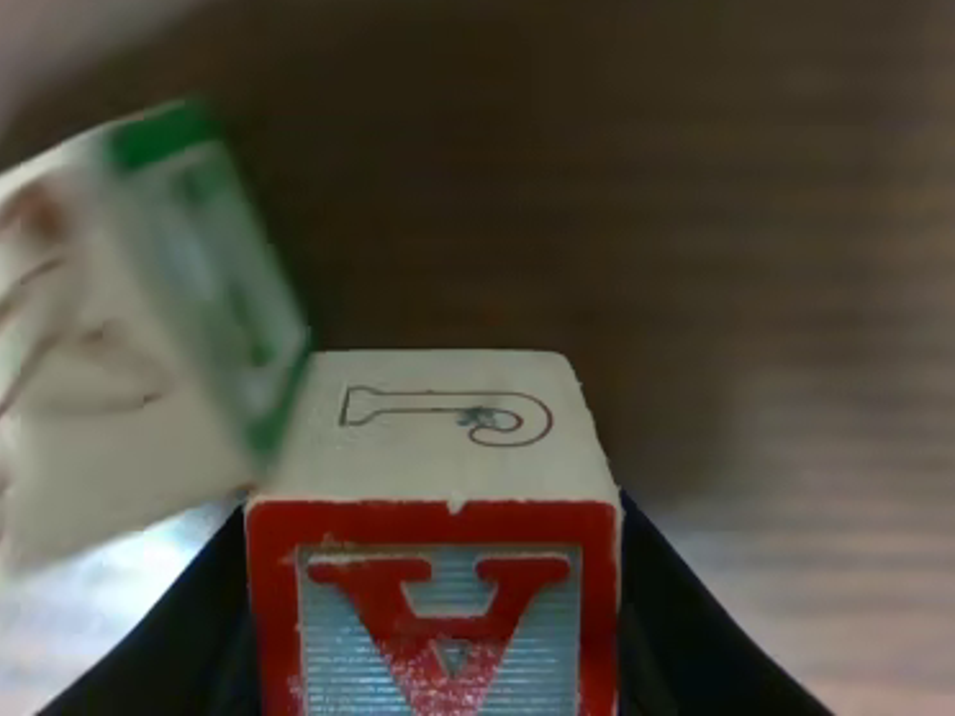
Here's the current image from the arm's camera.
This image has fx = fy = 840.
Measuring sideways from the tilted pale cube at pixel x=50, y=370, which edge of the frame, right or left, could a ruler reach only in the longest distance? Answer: Right
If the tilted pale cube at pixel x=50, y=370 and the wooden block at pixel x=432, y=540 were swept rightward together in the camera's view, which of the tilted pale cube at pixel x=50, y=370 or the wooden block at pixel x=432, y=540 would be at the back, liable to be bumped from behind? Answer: The tilted pale cube
